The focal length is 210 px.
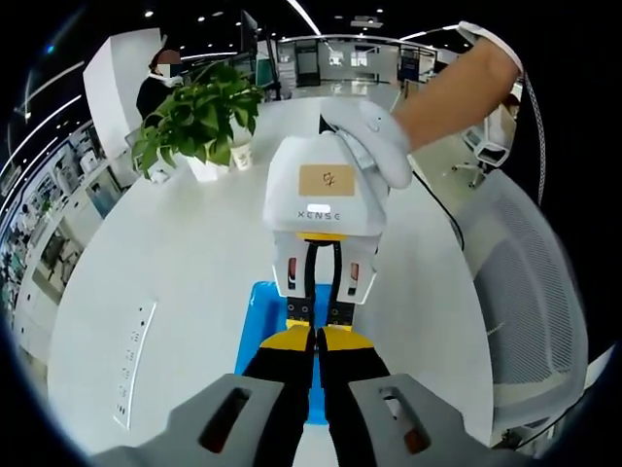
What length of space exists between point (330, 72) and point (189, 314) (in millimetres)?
5904

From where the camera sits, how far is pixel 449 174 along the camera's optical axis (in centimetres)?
179.7

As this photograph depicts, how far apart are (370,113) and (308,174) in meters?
0.046

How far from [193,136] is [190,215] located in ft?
0.643

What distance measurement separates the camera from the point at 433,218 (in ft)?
1.256

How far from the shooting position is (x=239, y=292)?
302 mm

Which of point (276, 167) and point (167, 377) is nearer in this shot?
point (276, 167)

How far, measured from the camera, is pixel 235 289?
306 mm

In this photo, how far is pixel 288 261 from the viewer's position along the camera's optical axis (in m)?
0.164

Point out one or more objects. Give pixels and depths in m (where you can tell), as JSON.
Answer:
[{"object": "potted plant", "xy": [194, 117], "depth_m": 0.342}, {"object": "mesh chair", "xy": [535, 283]}]

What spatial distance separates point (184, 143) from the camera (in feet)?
1.217

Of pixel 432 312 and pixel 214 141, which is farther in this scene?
pixel 214 141

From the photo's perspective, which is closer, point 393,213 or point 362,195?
point 362,195

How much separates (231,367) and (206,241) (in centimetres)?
25.6

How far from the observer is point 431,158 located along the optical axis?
2045 mm

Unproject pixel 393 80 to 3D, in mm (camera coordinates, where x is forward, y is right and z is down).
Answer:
(3999, 2067, -4073)

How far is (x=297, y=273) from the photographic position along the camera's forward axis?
16.3 centimetres

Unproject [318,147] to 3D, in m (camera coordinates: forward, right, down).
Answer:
(0.093, 0.002, -0.042)
